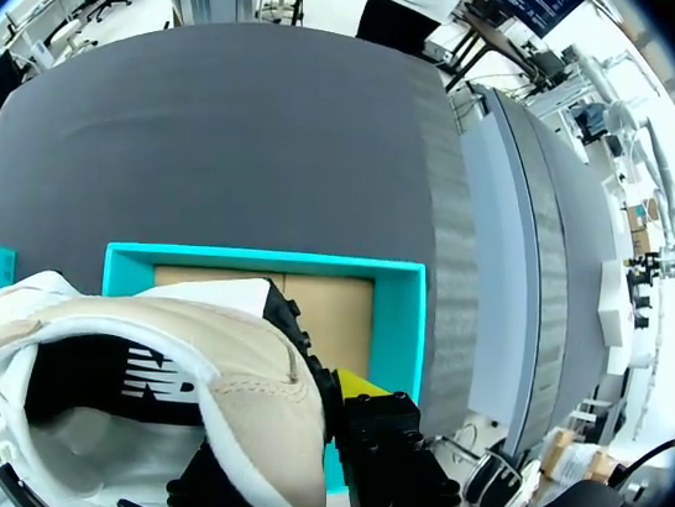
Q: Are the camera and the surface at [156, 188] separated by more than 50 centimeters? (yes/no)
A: no
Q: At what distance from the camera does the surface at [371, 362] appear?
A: Roughly 39.6 centimeters.
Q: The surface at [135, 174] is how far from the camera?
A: Roughly 34.4 centimeters from the viewpoint.
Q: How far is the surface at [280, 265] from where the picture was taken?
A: 30.0 centimeters or so.
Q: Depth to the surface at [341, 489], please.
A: Looks like 23.0 centimeters.
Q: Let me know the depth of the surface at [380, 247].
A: Around 44.5 centimeters.
